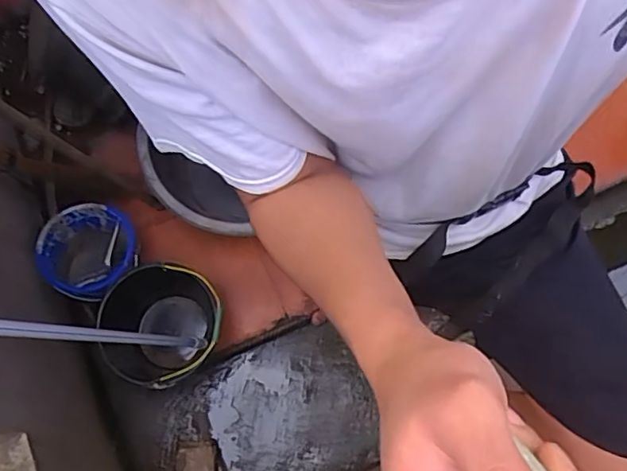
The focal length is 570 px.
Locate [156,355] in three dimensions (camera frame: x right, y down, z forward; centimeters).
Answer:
(-41.6, 31.6, 150.0)

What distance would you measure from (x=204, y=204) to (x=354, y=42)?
120.5 cm

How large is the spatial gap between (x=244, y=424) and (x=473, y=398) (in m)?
1.397

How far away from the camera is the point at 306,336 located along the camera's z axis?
1.550m

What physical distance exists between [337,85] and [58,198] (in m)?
1.470

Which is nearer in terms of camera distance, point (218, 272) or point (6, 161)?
point (6, 161)

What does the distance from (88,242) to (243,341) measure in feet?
1.633

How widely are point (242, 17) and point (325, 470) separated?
4.564 feet

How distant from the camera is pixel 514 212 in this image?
2.061 feet

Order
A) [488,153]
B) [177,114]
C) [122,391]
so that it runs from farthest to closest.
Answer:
[122,391] > [488,153] > [177,114]

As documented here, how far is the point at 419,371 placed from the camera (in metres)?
0.226

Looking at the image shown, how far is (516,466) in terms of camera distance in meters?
0.175

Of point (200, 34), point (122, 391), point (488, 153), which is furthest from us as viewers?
point (122, 391)

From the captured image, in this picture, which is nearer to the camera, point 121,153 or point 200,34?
point 200,34

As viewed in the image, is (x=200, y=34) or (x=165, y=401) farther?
(x=165, y=401)

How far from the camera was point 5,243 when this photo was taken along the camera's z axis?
4.076 feet

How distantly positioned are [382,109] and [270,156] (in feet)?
0.287

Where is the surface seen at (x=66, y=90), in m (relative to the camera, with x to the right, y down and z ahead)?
(-0.682, -0.400, 1.558)

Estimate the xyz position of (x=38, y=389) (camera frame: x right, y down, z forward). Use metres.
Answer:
(-0.533, 0.298, 1.093)

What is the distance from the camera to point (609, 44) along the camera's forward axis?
12.96 inches

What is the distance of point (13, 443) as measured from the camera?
98.0 cm

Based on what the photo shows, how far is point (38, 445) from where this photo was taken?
1.038m

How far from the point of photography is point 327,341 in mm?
1548
